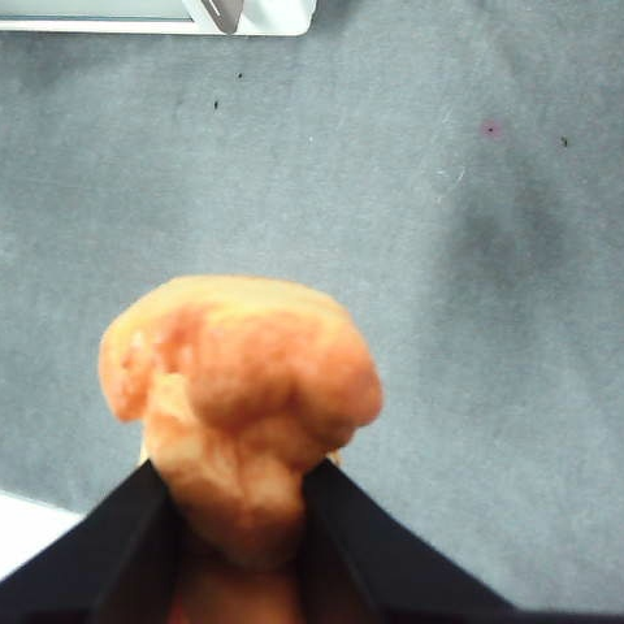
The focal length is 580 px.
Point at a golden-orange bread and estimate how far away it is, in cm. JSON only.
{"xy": [245, 373], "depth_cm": 8.6}
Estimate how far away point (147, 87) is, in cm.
37.1
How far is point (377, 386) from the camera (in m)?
0.10
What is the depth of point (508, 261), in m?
0.30
